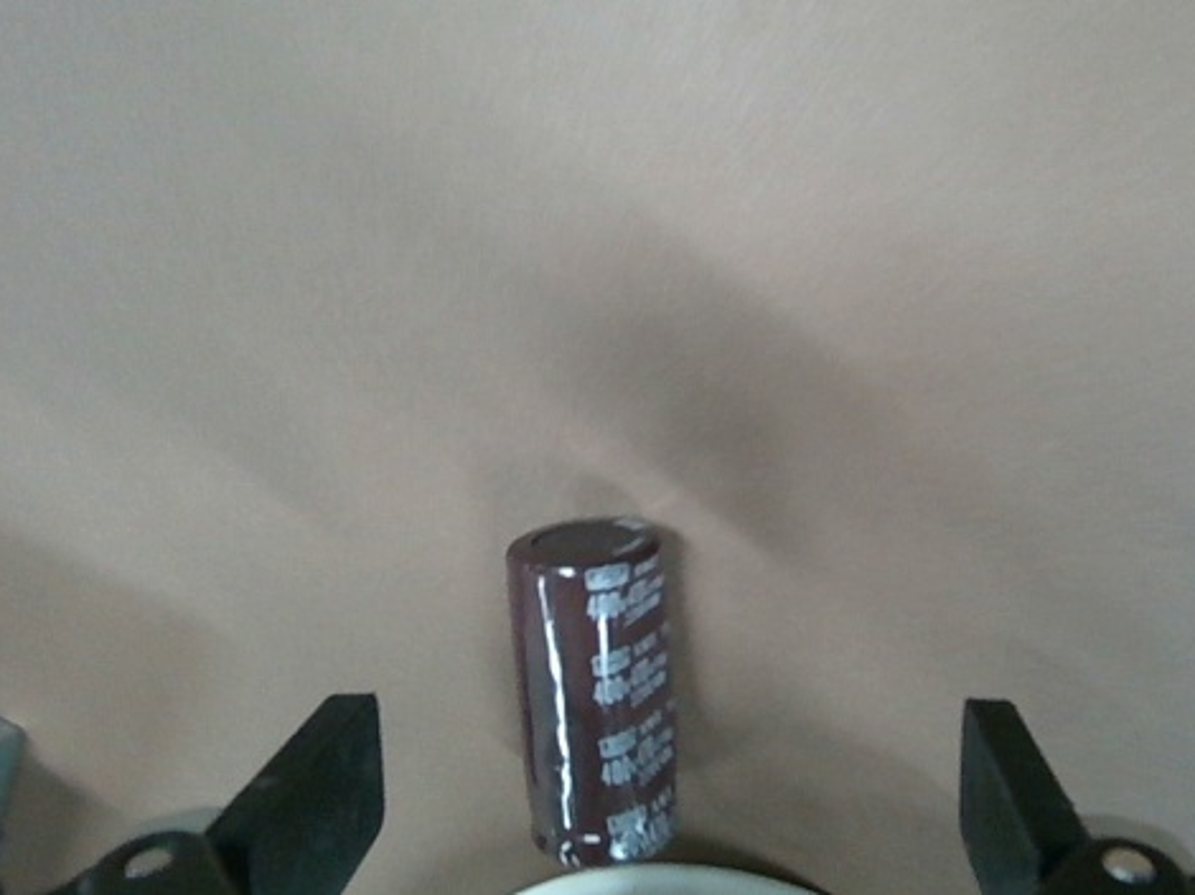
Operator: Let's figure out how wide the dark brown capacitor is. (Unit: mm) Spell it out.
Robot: Twenty-nine millimetres.
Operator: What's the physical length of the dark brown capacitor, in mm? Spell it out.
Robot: Sixty-five millimetres.
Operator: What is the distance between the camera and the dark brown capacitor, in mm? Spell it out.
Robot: One hundred eighty-two millimetres.
